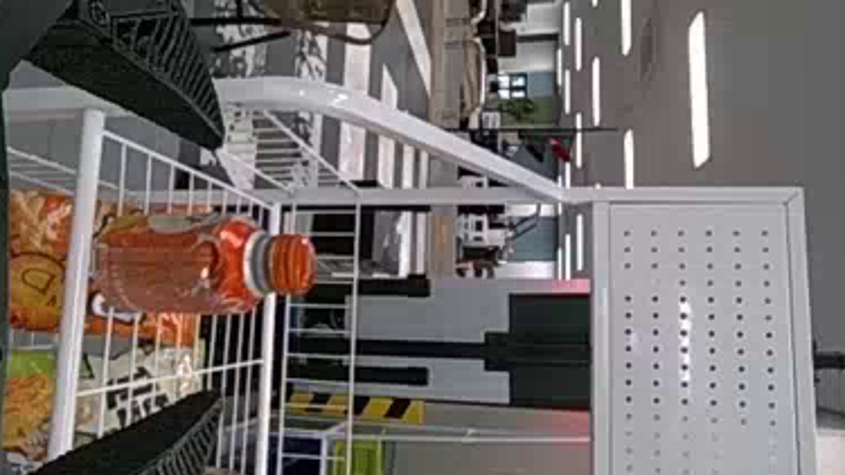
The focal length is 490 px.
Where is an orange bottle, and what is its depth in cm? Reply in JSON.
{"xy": [181, 264], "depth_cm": 28.5}
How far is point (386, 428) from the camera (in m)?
2.10
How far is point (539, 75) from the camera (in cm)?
1019.9
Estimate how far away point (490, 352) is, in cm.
136.3
